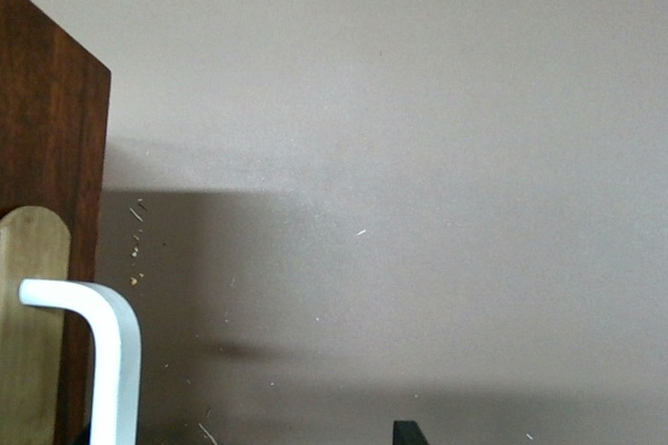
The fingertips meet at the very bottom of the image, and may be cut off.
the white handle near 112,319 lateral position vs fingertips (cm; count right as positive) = -4
